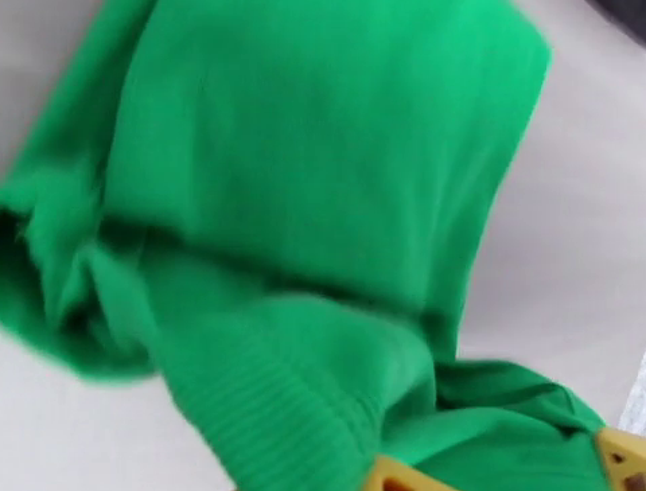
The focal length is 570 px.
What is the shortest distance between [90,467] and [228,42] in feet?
0.561

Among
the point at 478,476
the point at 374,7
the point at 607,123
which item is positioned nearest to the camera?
the point at 478,476

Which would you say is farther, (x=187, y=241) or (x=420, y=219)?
(x=420, y=219)

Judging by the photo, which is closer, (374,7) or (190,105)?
(190,105)

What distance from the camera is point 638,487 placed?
17.7cm

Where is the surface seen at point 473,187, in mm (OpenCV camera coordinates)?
(78, -30, 288)

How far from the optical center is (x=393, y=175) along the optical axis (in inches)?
9.48

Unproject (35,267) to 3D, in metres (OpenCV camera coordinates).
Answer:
(-0.091, 0.008, 0.163)

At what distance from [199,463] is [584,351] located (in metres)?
0.394

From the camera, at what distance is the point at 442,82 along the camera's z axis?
0.816 feet

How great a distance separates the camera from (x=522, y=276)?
364 mm

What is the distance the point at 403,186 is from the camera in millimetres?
245

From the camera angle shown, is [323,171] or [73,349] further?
[323,171]

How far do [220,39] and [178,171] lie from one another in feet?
0.155

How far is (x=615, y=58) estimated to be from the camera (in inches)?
15.43

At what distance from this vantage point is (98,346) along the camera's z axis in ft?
0.583

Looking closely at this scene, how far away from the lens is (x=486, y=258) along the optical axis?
1.081ft

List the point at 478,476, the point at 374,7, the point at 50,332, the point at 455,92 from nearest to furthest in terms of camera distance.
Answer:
the point at 50,332
the point at 478,476
the point at 374,7
the point at 455,92

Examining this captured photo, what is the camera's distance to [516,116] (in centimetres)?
29.4

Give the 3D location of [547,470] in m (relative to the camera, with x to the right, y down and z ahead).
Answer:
(0.085, 0.086, 0.189)

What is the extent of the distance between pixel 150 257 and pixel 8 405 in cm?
7.8

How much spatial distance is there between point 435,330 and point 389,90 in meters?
0.131

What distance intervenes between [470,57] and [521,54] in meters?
0.049
